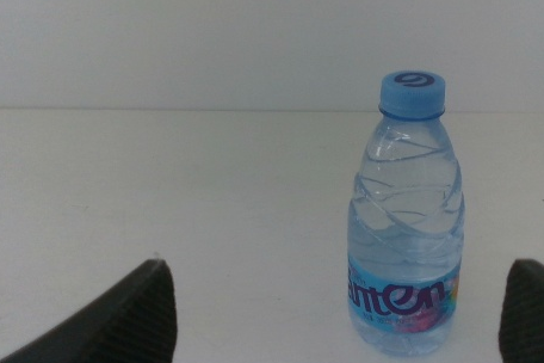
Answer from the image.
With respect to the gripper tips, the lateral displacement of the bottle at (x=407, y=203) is 0.04 m right.
